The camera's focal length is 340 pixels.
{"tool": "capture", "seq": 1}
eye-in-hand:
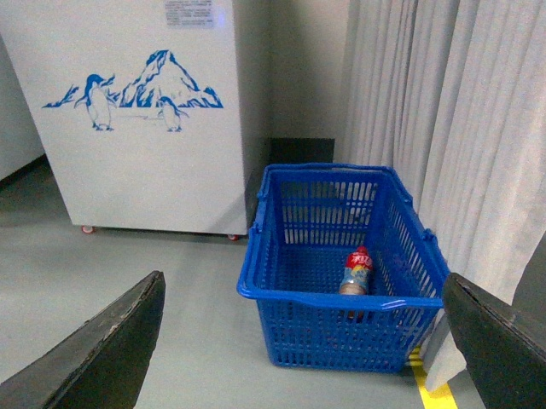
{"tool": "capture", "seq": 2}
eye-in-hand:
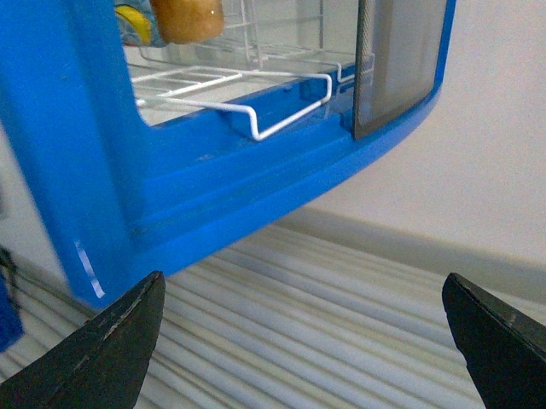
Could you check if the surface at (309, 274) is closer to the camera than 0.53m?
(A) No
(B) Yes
A

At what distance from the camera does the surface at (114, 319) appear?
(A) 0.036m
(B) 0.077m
B

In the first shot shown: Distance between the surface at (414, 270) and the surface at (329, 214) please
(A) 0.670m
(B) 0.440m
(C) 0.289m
C

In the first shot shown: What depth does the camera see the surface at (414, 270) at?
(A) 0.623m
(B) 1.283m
A

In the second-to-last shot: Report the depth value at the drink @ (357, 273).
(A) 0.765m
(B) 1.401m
A

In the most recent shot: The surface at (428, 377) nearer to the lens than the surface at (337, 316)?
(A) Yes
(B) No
A

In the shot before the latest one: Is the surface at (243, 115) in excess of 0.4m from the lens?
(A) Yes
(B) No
A

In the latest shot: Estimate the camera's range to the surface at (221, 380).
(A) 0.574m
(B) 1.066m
A

